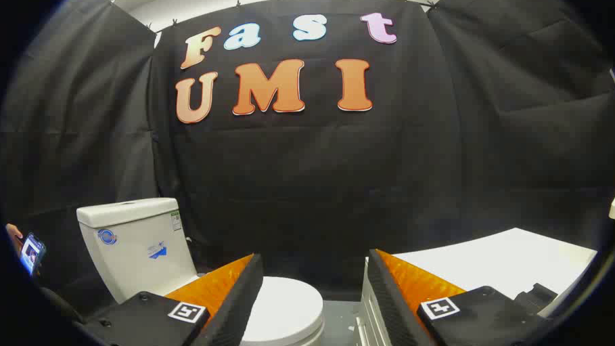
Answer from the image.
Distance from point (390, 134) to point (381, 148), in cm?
The distance is about 9.6 centimeters.
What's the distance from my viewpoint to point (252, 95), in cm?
It's roughly 116.1 centimeters from the lens.
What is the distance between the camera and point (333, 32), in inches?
Maybe 40.5 inches.
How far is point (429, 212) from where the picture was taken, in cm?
Close to 100.8 centimeters.
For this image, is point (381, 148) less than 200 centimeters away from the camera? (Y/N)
Y
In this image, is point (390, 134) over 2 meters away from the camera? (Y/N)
N
